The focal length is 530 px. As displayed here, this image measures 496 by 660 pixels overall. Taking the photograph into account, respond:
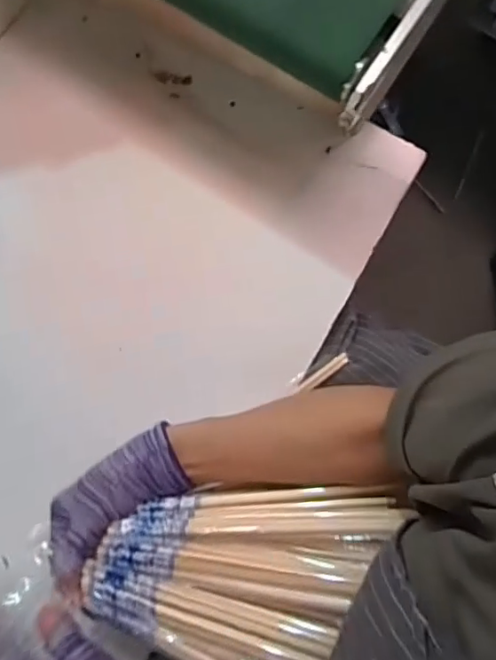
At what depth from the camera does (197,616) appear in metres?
0.402

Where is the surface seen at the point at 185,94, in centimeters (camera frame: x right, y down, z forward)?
(-7.2, -26.9, 57.0)

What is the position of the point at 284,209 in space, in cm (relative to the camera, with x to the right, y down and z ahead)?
(3.9, -13.0, 54.9)

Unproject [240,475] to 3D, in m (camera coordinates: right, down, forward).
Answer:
(-0.004, 0.109, 0.442)

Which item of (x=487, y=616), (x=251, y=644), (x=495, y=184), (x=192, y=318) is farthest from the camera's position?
(x=495, y=184)

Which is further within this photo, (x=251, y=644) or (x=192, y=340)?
(x=192, y=340)

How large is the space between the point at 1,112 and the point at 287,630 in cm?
55.5

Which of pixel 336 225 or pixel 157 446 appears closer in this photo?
pixel 157 446

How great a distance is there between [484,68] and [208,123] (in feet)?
2.490

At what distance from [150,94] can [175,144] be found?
0.067 m

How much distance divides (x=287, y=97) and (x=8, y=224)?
0.336 m

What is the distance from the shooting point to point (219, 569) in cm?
40.6

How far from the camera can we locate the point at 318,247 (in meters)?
0.544

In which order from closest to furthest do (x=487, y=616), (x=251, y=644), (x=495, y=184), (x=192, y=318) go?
1. (x=487, y=616)
2. (x=251, y=644)
3. (x=192, y=318)
4. (x=495, y=184)

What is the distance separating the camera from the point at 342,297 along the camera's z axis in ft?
1.786

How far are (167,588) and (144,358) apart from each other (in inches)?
8.35

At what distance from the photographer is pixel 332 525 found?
0.416 m

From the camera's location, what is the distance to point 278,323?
543mm

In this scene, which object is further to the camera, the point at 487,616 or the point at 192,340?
the point at 192,340

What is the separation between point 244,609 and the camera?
396 mm

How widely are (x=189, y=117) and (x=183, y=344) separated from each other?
254mm

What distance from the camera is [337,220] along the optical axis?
545 millimetres

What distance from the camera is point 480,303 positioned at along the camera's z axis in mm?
994
